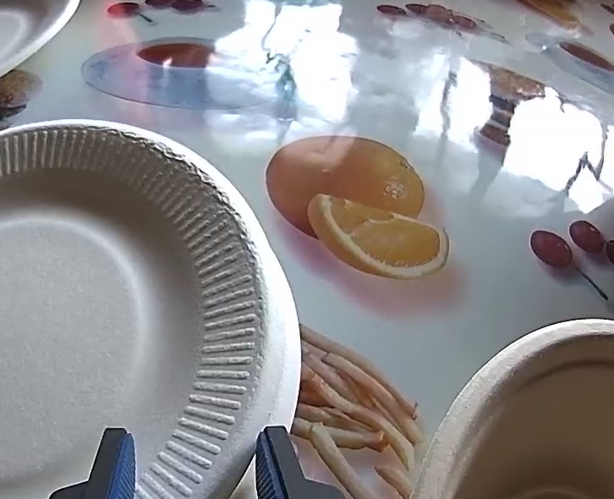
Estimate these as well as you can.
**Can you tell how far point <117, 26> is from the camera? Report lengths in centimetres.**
Around 28.7 cm.

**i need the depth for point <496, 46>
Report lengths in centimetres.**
Around 31.0 cm.

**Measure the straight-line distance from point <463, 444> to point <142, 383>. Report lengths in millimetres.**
Around 91 mm.

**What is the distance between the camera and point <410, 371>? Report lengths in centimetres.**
Around 16.4 cm.

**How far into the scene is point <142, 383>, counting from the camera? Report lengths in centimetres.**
Around 14.2 cm.

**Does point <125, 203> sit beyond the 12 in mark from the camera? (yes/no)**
No.

